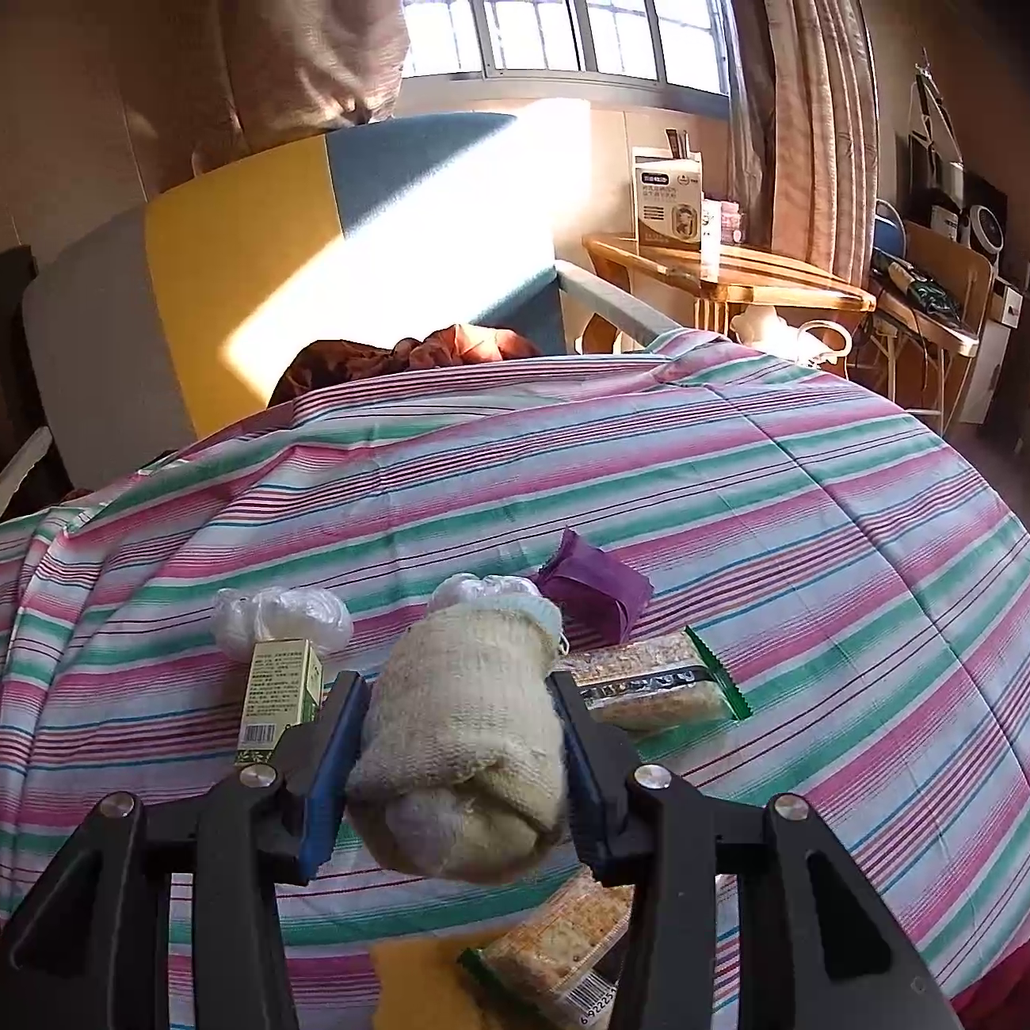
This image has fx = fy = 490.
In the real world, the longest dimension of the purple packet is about 0.056 m.
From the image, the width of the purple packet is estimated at 0.038 m.
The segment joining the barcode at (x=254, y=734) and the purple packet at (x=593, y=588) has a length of 0.176 m.
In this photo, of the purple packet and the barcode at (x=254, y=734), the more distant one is the purple packet.
